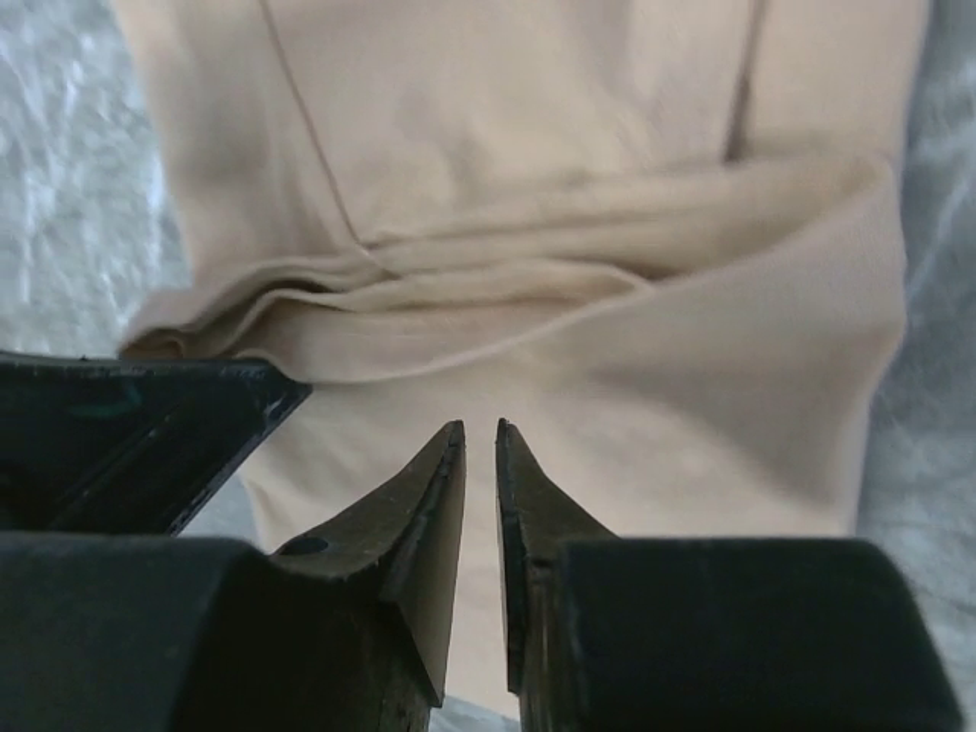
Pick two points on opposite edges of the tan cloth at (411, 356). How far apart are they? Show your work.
Real span ≈ 21.0 cm
Endpoints: (141, 356), (889, 356)
Span in pixels = 889 - 141 = 748 px
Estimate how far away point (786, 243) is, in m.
0.130
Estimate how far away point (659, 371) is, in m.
0.154
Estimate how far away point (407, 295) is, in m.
0.177
